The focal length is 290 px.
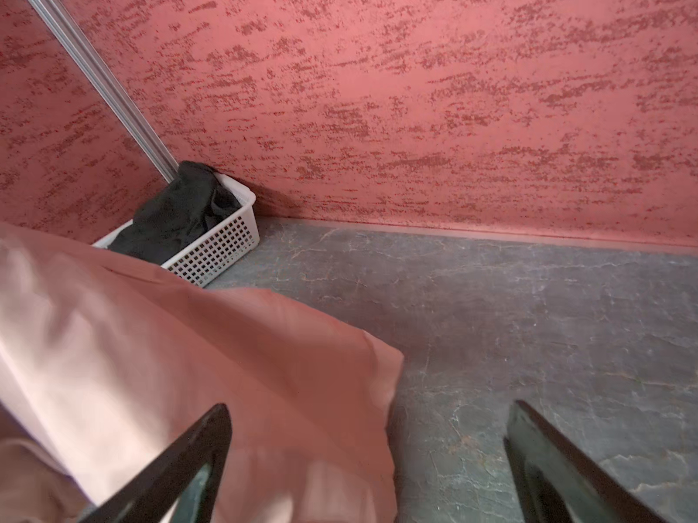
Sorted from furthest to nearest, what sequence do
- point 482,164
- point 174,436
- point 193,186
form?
point 193,186, point 482,164, point 174,436

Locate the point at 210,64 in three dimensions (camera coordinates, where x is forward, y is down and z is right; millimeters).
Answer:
(519, -323, -241)

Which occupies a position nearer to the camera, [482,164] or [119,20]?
[482,164]

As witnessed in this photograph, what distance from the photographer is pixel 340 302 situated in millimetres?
495

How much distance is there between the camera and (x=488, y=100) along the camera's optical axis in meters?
0.370

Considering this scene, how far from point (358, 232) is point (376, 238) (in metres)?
0.047

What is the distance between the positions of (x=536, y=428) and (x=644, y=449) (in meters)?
0.322

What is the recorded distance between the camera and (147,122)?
71.9 cm

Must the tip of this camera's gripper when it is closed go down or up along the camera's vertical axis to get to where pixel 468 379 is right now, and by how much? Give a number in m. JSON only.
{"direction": "down", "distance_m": 0.087}

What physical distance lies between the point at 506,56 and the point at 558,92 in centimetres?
7.5

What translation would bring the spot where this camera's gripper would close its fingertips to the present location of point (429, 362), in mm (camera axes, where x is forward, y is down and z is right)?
(288, 76, 103)

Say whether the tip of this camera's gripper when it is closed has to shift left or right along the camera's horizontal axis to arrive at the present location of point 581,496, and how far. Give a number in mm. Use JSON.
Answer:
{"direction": "right", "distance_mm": 46}

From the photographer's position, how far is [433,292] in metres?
0.453

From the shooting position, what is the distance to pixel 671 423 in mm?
271

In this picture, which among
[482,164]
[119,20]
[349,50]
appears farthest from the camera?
[119,20]

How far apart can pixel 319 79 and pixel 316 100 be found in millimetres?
34

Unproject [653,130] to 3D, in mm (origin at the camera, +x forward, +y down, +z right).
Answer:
(320, -143, 355)

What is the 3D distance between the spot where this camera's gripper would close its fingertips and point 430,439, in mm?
284

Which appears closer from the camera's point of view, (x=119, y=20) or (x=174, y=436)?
(x=174, y=436)

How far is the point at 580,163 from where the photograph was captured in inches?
14.82

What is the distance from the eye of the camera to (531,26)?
30.3cm

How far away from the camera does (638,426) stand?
0.278 metres

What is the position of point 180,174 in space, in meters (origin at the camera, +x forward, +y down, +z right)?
(0.710, -0.191, -0.393)

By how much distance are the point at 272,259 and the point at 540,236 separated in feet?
1.635

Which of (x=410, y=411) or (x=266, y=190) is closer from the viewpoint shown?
(x=410, y=411)

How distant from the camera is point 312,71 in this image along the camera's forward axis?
44.7cm

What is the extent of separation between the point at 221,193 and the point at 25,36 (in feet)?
1.347
